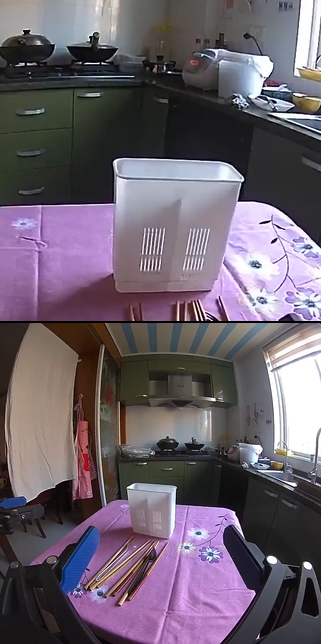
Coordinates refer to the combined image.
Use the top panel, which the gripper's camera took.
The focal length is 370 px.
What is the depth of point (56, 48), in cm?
219.1
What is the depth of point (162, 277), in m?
0.455
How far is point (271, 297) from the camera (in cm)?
46.2
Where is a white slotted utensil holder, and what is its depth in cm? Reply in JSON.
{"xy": [176, 223], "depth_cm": 41.7}
